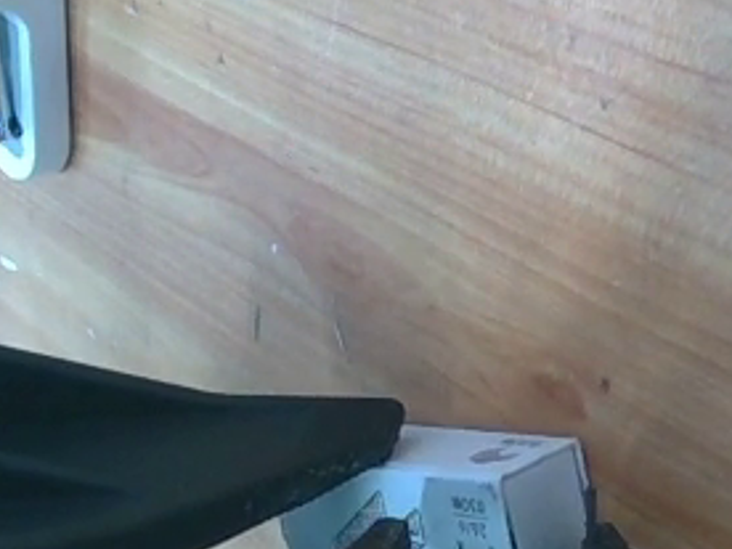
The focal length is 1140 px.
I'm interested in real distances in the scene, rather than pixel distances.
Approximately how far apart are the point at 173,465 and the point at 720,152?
85 mm

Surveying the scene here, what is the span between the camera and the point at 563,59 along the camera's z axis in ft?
0.443

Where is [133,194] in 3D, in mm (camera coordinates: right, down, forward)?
(-43, -14, 228)

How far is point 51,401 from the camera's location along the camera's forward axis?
17.7 centimetres

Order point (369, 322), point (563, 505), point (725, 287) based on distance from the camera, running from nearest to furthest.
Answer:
point (725, 287)
point (563, 505)
point (369, 322)

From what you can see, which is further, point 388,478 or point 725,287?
point 388,478

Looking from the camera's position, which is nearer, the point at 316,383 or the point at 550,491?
the point at 550,491

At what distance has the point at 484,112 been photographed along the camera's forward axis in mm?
148

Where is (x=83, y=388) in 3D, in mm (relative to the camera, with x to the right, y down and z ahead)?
(-41, 17, 177)

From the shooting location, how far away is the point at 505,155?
147mm

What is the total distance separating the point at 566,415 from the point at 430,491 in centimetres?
2.1

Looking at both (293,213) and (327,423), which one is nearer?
(327,423)

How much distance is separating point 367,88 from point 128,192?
7.9 centimetres

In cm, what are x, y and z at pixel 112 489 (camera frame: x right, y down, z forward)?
(-3.3, 2.9, 15.5)

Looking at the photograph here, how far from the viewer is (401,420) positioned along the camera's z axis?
6.46 inches

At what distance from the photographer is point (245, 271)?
0.203 metres

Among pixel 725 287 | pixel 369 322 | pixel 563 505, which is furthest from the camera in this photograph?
pixel 369 322

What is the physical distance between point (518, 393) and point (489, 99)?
4.0cm

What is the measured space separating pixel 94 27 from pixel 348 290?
0.077 m

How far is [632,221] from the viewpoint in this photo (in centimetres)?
13.3

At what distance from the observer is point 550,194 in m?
0.142

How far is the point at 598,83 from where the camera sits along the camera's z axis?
132 millimetres
